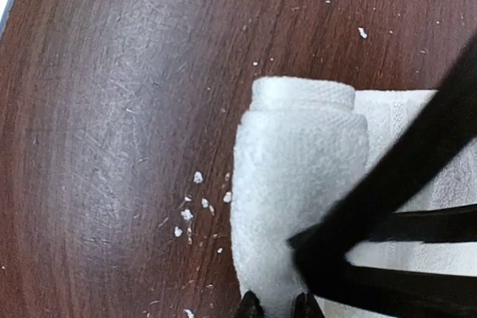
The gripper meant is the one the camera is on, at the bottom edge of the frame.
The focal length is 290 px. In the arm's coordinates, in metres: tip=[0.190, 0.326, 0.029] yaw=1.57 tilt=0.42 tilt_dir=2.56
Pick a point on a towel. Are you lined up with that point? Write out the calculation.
Towel: at (310, 136)
Spot straight below the gripper: (279, 303)
Offset right in the picture ~ 0.007 m
Offset up in the picture ~ 0.059 m
Picture right, in the arm's axes = (cos(yaw), sin(yaw)) = (cos(1.57), sin(1.57)) = (0.001, 1.000)
Picture up, in the arm's axes = (-sin(yaw), cos(yaw)) = (-1.000, 0.001)
Move = offset right * picture right + offset up * picture up = 0.007 * (0.001, 1.000) + 0.059 * (-1.000, 0.001) = (-0.059, 0.007) m
Target = tip + move = (0.190, 0.326) + (-0.059, 0.007) = (0.131, 0.333) m
Length of the move = sqrt((-0.059)**2 + 0.007**2) = 0.059 m
Lined up (within 0.02 m)? 0.059 >= 0.02, so no
